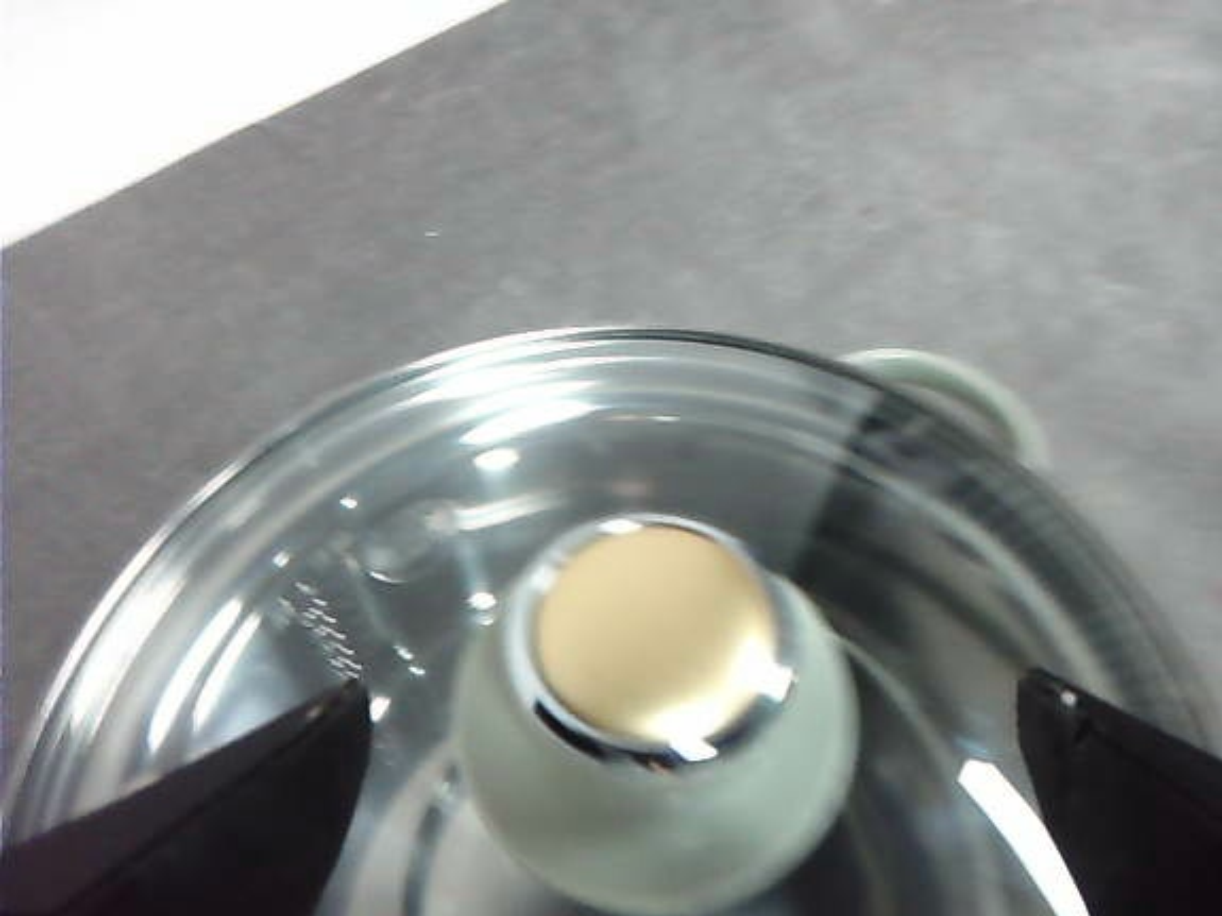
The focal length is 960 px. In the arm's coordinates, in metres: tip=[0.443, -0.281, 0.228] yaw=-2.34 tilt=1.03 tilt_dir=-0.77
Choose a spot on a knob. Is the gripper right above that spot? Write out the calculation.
Knob: at (659, 713)
Spot straight below the gripper: (694, 780)
Error right in the image ≈ -0.006 m
Error up in the image ≈ 0.009 m
Image right, in the arm's axes = (cos(yaw), sin(yaw)) = (cos(-2.34), sin(-2.34)) = (-0.696, -0.718)
Image up, in the arm's axes = (-sin(yaw), cos(yaw)) = (0.718, -0.696)
Move = error right * image right + error up * image up = -0.006 * (-0.696, -0.718) + 0.009 * (0.718, -0.696) = (0.011, -0.002) m
New position = tip + move = (0.443, -0.281) + (0.011, -0.002) = (0.454, -0.283) m
Length of the move = sqrt(0.011^2 + (-0.002)^2) = 0.011 m
Lined up (within 0.02 m)? 0.011 < 0.02, so yes
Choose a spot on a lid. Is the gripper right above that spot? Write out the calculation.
Lid: at (385, 532)
Spot straight below the gripper: (694, 780)
Error right in the image ≈ -0.078 m
Error up in the image ≈ 0.086 m
Image right, in the arm's axes = (cos(yaw), sin(yaw)) = (cos(-2.34), sin(-2.34)) = (-0.696, -0.718)
Image up, in the arm's axes = (-sin(yaw), cos(yaw)) = (0.718, -0.696)
Move = error right * image right + error up * image up = -0.078 * (-0.696, -0.718) + 0.086 * (0.718, -0.696) = (0.116, -0.004) m
New position = tip + move = (0.443, -0.281) + (0.116, -0.004) = (0.559, -0.285) m
Length of the move = sqrt(0.116^2 + (-0.004)^2) = 0.116 m
Lined up (within 0.02 m)? 0.116 >= 0.02, so no
